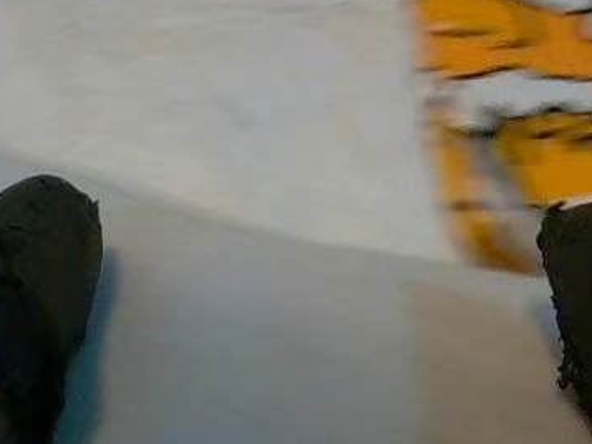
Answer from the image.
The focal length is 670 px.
Input: Estimate how far from the lens point (52,429) is. Tell me briefly.
Output: I'd say 7.0cm.
Input: What's the distance to point (264,158) from the camera position? Tell me briefly.
Output: 38.4cm from the camera.
Input: Work out how far point (218,186) is from point (431,426). Tell me briefly.
Output: The distance is about 28.0cm.
Input: What's the camera's distance to point (218,186)? Tell me briefly.
Output: Around 36.3cm.
Input: What depth would a depth sensor at the camera report for point (584,214)? Tell me briefly.
Output: About 9.7cm from the camera.
